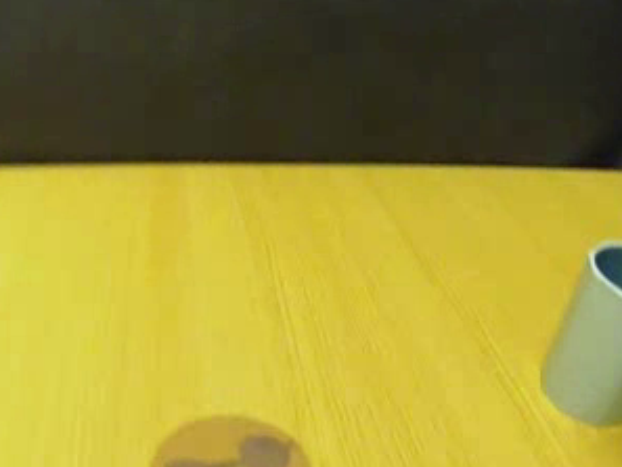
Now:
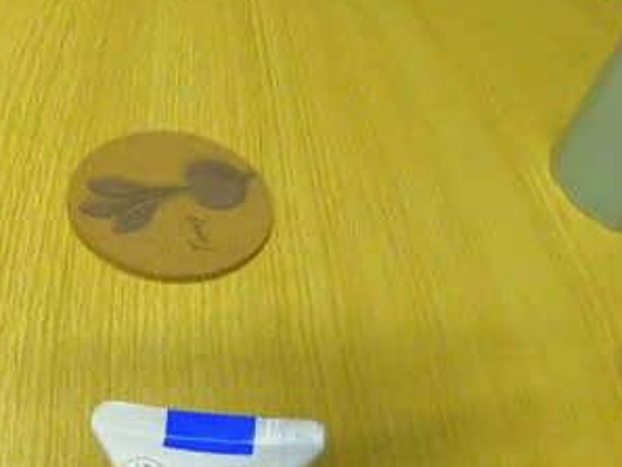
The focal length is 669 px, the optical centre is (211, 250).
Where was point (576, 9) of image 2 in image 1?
[559, 209]
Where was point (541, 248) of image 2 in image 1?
[535, 458]
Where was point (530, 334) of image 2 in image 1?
out of view
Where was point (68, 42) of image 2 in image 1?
[127, 332]
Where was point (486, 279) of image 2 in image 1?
out of view
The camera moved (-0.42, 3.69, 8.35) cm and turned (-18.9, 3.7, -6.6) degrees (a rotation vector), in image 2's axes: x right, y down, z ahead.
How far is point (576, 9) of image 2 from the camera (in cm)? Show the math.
In image 1: (559, 209)
Lens distortion: too large to triangulate
Depth ≈ 52.1 cm
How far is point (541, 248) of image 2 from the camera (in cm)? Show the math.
In image 1: (535, 458)
Lens distortion: too large to triangulate
Depth ≈ 28.7 cm
